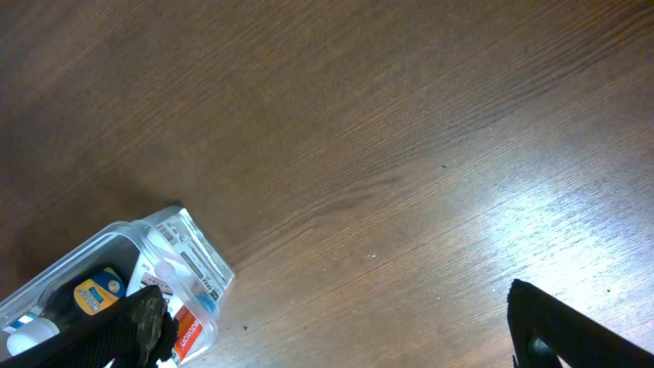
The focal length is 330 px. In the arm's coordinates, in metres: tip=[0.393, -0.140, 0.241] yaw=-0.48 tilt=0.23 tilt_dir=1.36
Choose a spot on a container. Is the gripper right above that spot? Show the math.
Container: pixel (165, 238)
Going straight down, the gripper lands at: (340, 167)
Error right in the image: about -0.155 m
Error up in the image: about -0.057 m
Image right, in the arm's axes = (cos(yaw), sin(yaw)) = (cos(-0.48), sin(-0.48)) = (0.887, -0.462)
Image up, in the arm's axes = (-sin(yaw), cos(yaw)) = (0.462, 0.887)
Move = error right * image right + error up * image up = -0.155 * (0.887, -0.462) + (-0.057) * (0.462, 0.887) = (-0.164, 0.021) m
Target = tip + move = (0.393, -0.140) + (-0.164, 0.021) = (0.229, -0.119) m
Distance to move = sqrt((-0.164)^2 + 0.021^2) = 0.165 m
Lined up (within 0.02 m)? 0.165 >= 0.02, so no
